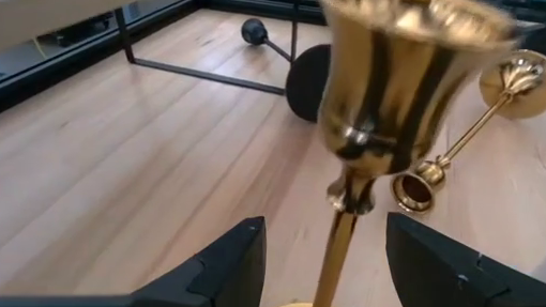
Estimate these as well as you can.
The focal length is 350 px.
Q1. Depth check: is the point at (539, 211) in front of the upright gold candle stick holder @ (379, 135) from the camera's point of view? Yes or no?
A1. no

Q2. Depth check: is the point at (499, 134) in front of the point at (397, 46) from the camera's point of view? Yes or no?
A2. no

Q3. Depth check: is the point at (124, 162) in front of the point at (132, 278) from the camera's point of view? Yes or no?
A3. no

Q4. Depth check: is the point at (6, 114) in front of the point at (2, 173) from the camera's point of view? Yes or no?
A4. no

